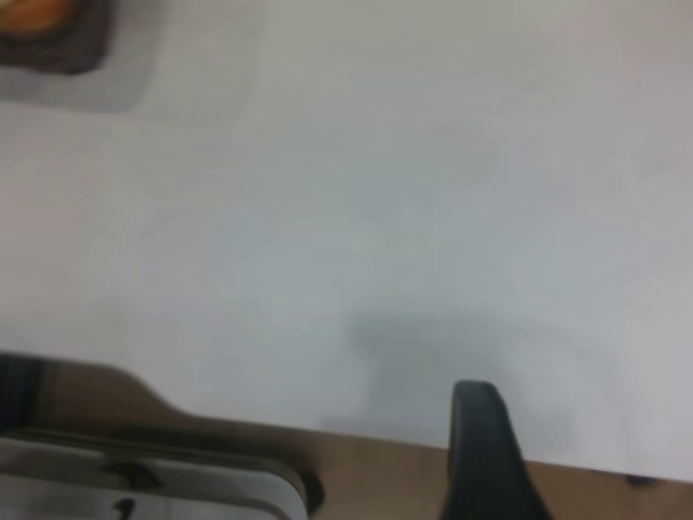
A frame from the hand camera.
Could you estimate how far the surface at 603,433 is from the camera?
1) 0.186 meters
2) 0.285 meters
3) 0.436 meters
3
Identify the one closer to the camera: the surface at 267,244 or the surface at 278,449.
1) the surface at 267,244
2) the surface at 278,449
1
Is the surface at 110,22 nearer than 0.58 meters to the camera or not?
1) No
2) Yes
2
